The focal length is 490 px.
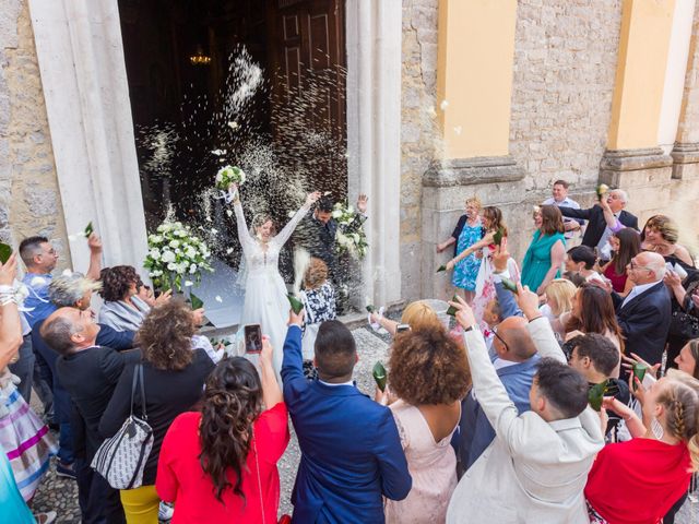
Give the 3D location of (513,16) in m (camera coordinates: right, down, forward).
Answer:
(2.21, -3.29, 6.61)

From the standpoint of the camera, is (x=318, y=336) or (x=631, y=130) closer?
(x=318, y=336)

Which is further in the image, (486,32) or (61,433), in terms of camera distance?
(486,32)

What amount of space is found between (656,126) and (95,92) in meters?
9.18

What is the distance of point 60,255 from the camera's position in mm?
4629

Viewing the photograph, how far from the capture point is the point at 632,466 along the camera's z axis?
81.3 inches

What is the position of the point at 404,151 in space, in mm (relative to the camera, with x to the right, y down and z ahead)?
(713, -1432, 6367)

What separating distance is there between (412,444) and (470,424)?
55 centimetres

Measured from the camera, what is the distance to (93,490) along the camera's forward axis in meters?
2.76

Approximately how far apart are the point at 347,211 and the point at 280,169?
3.10 metres

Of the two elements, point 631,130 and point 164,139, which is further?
point 164,139

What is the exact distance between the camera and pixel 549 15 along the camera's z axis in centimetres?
730

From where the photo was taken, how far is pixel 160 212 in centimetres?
1070

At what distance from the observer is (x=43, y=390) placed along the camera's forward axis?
13.5ft

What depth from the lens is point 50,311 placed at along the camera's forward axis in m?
3.49

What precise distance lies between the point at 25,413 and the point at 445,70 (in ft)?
18.5

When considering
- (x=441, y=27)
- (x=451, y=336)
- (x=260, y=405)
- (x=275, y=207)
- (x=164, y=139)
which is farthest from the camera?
(x=164, y=139)

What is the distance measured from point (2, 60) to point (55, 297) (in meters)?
2.26

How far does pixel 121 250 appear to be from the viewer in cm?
491

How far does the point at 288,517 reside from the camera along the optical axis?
2.42 meters

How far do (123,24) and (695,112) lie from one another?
1209 cm

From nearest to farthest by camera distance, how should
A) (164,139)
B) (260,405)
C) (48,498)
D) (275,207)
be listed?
1. (260,405)
2. (48,498)
3. (275,207)
4. (164,139)

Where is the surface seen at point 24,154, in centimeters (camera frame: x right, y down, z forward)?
(-285, -94, 433)
